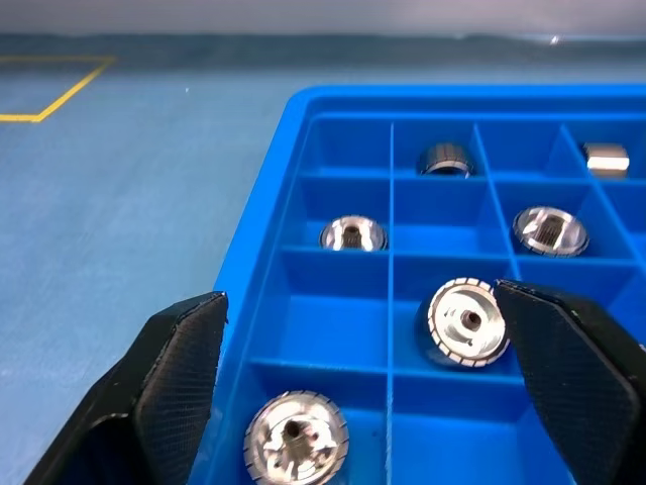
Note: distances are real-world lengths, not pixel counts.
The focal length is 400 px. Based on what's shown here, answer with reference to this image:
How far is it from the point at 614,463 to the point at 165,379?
0.244 ft

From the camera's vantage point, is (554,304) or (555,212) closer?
(554,304)

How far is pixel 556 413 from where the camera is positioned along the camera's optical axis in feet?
0.249

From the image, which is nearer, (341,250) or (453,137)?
(341,250)

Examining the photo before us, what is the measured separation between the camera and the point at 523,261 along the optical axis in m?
0.187

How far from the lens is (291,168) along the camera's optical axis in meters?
0.214

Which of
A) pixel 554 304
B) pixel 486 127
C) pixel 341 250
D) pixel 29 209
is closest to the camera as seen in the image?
pixel 554 304

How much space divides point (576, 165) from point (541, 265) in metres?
0.079

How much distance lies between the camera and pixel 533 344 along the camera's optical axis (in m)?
0.085

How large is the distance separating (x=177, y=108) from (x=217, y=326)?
356mm

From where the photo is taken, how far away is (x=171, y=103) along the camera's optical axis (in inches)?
15.74

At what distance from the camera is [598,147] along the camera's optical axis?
0.772ft

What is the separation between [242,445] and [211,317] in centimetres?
8.1

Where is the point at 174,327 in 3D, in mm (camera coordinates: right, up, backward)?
(-28, -15, -74)

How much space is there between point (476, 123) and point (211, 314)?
216 millimetres

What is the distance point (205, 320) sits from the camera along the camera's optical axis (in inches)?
3.42

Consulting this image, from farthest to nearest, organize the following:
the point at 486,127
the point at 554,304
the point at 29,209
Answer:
the point at 29,209
the point at 486,127
the point at 554,304

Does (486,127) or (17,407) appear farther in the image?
(486,127)

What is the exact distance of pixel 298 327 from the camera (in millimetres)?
206

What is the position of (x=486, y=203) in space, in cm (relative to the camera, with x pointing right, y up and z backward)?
(9.1, 2.5, -22.1)

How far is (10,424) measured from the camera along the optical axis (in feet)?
0.626

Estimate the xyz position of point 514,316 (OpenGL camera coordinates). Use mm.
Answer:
(45, -17, -94)

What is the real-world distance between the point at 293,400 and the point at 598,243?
0.175 metres
